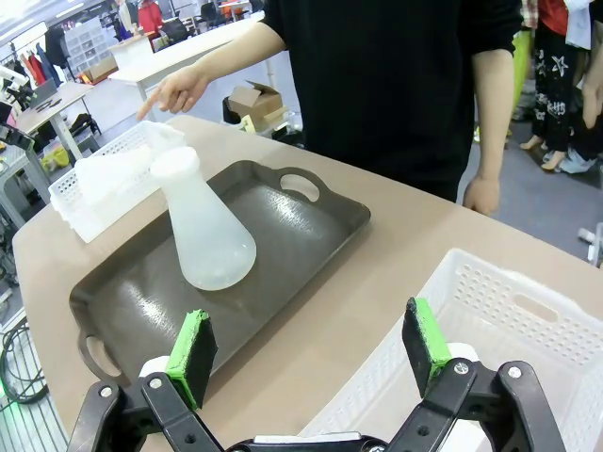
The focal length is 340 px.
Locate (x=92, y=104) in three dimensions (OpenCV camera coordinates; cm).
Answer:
(-331.9, -205.6, 444.2)

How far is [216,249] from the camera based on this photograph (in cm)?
38.5

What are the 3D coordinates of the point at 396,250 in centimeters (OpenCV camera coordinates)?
(12.0, 2.1, 42.4)

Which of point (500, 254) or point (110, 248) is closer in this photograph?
point (500, 254)

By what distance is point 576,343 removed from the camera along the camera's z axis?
9.70 inches

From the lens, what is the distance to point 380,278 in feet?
1.315

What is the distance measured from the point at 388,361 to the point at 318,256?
0.594ft

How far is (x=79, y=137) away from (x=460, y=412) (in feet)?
13.479

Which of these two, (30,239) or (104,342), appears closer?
(104,342)

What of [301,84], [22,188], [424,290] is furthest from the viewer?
[22,188]

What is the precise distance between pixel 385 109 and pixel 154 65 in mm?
1693

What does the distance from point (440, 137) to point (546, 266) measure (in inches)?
10.57

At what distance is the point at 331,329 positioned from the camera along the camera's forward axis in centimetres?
36.6

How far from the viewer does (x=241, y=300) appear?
0.409 metres

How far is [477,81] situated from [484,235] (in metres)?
0.255

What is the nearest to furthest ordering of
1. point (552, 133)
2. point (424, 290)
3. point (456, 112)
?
1. point (424, 290)
2. point (456, 112)
3. point (552, 133)

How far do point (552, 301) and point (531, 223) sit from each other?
1.518 m

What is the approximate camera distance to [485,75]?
0.438 metres

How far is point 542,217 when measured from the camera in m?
1.465

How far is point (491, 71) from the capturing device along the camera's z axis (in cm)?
42.7

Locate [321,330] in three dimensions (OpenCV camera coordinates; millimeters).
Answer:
(22, 105, 366)

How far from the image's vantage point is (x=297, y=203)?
518 millimetres

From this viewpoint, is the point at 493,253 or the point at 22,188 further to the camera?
the point at 22,188
